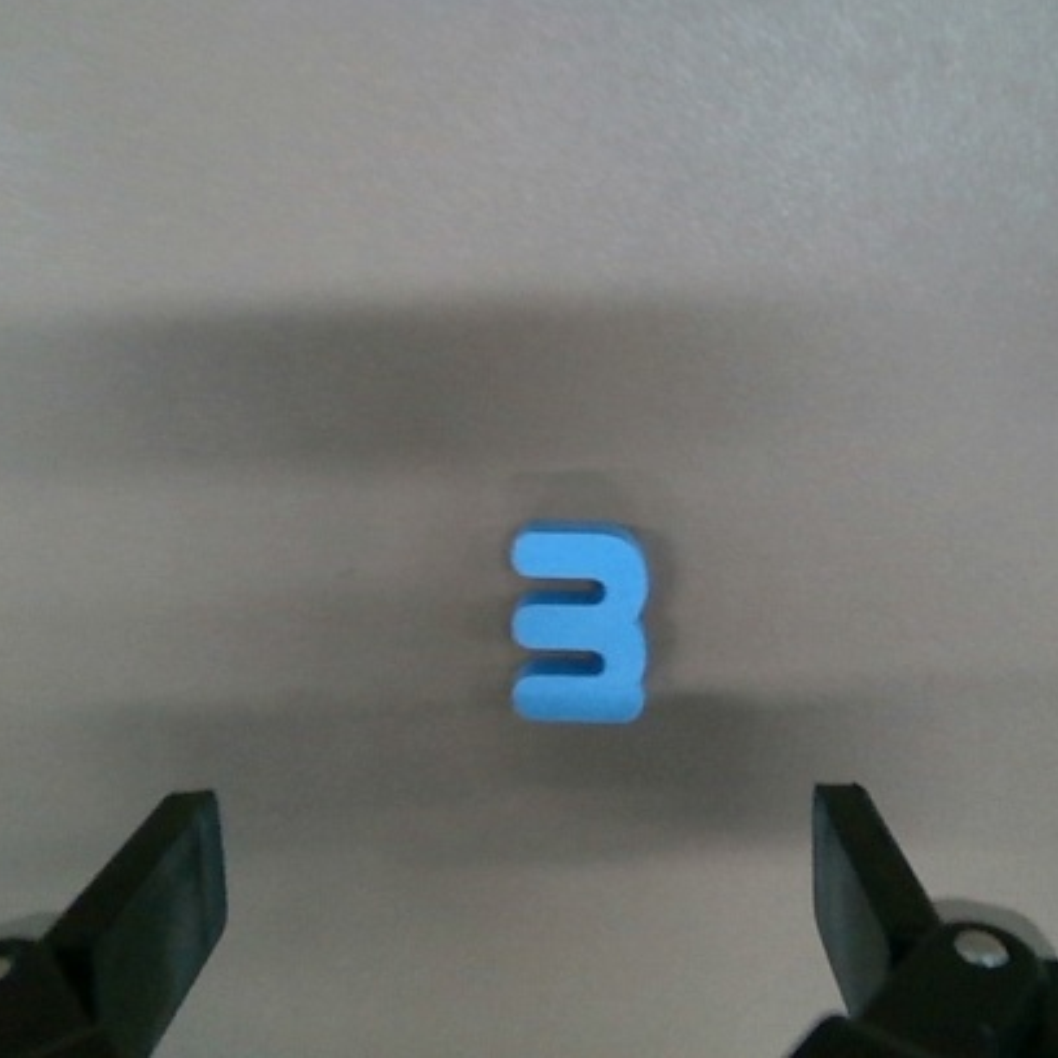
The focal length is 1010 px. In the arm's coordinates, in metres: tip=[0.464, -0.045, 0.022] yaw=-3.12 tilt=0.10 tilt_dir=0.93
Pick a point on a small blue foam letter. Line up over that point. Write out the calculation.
Small blue foam letter: pixel (595, 683)
Going straight down, the gripper lands at: (538, 720)
Error right in the image ≈ 0.011 m
Error up in the image ≈ 0.011 m
Image right, in the arm's axes = (cos(yaw), sin(yaw)) = (cos(-3.12), sin(-3.12)) = (-1.000, -0.022)
Image up, in the arm's axes = (-sin(yaw), cos(yaw)) = (0.022, -1.000)
Move = error right · image right + error up · image up = 0.011 · (-1.000, -0.022) + 0.011 · (0.022, -1.000) = (-0.011, -0.011) m
Goal = tip + move = (0.464, -0.045) + (-0.011, -0.011) = (0.453, -0.056) m
Distance to move = √((-0.011)² + (-0.011)²) = 0.016 m
Lined up before the move (within 0.02 m)? 0.016 < 0.02, so yes
